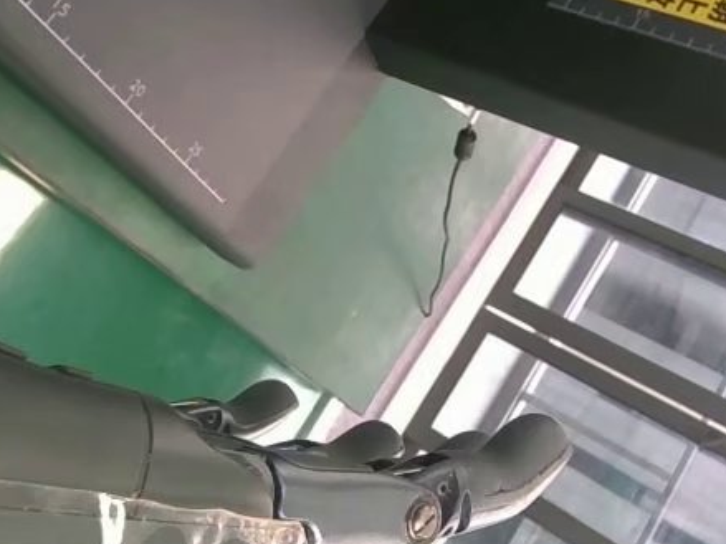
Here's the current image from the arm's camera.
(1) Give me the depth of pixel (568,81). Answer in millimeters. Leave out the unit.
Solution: 363
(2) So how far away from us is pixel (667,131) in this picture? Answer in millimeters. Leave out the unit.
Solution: 337
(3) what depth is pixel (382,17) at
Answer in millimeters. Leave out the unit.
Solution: 413
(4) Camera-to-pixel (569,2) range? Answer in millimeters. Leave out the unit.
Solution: 379
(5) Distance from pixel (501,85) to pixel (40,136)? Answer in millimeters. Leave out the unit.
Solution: 227
